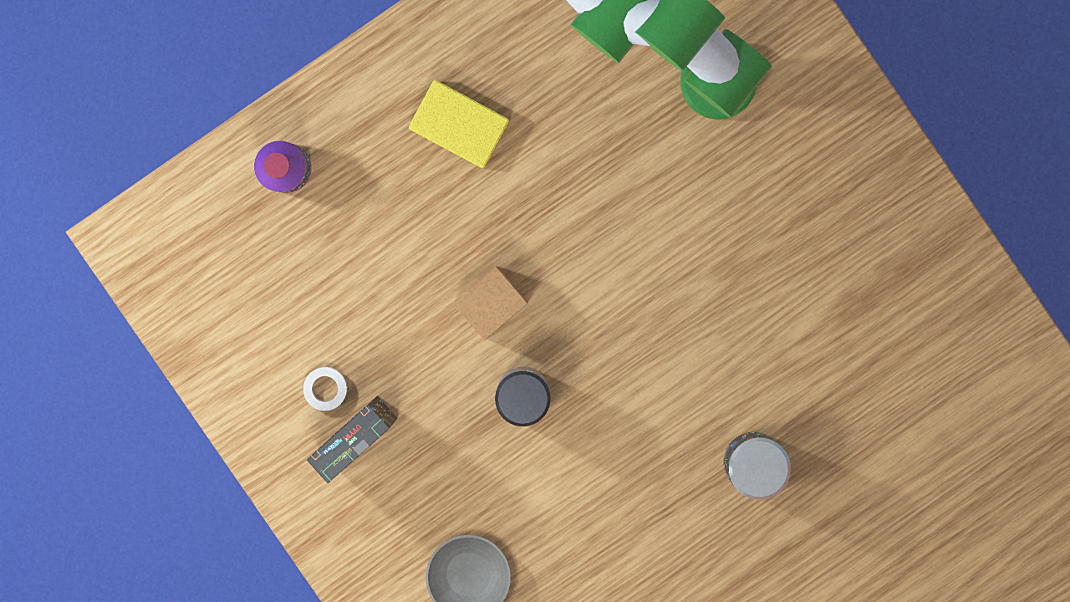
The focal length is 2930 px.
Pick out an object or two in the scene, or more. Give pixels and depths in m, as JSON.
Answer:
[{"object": "box", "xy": [491, 303], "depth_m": 3.519}]

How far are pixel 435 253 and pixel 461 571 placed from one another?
15.39 inches

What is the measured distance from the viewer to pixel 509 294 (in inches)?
138.55

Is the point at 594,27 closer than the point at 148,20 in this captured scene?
Yes

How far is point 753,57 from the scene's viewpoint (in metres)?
3.35

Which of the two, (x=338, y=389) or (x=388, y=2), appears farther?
(x=388, y=2)

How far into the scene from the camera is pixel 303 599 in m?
4.38

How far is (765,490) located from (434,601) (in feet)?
1.41

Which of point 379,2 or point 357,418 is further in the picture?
point 379,2

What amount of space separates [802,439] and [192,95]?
1.23m

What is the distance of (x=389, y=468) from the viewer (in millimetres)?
3598

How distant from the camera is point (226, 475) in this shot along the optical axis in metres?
4.38

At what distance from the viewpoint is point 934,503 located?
11.803ft

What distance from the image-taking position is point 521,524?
3.60 meters

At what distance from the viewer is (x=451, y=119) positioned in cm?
355.4

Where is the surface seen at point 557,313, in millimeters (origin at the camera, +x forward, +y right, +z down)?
(3593, 28, 15)

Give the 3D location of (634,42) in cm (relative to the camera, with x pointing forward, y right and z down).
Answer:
(329.7, 11.2, -29.1)

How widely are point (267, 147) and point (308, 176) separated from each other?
0.09 meters
